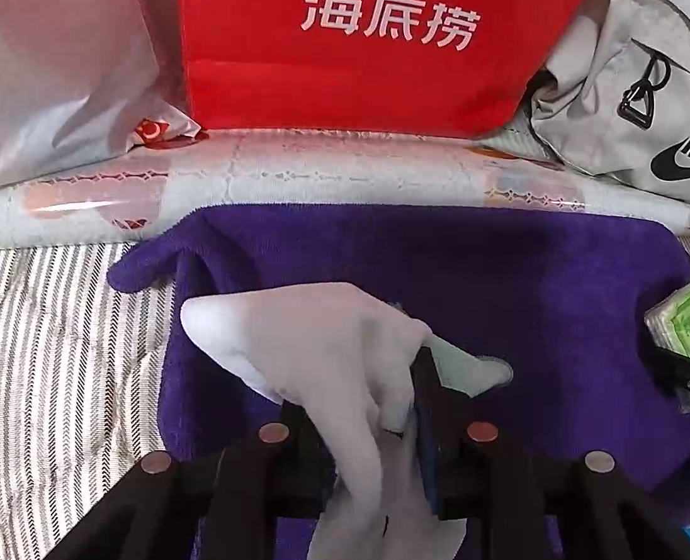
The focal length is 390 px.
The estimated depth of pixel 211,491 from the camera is 6.8 cm.
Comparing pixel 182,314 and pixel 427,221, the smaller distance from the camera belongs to pixel 182,314.
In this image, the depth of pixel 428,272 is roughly 19.3 cm.
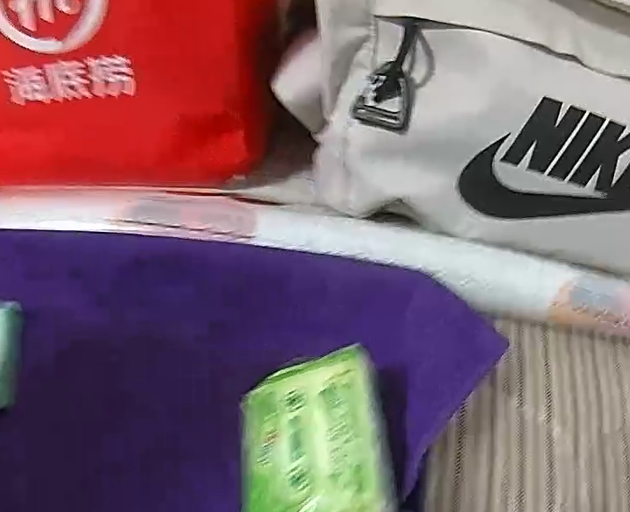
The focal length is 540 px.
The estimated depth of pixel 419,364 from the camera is 22.7 cm.
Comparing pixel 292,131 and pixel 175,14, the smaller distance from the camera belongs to pixel 175,14.
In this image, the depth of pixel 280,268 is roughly 26.9 cm.
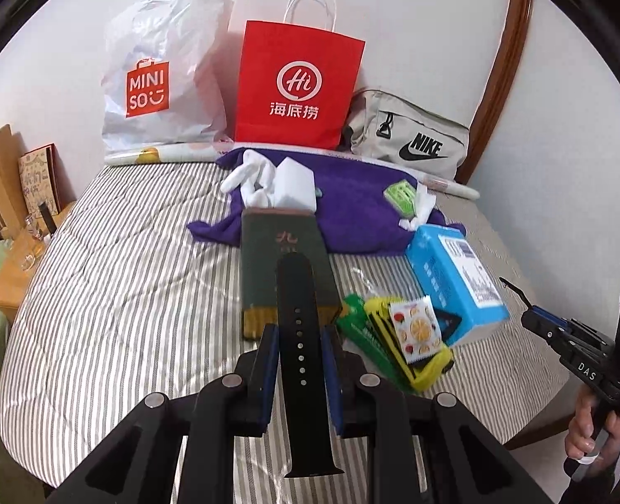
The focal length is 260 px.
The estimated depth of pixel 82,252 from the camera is 23.2 cm.
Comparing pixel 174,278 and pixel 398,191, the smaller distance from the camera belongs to pixel 174,278.
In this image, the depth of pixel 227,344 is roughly 21.1 cm.
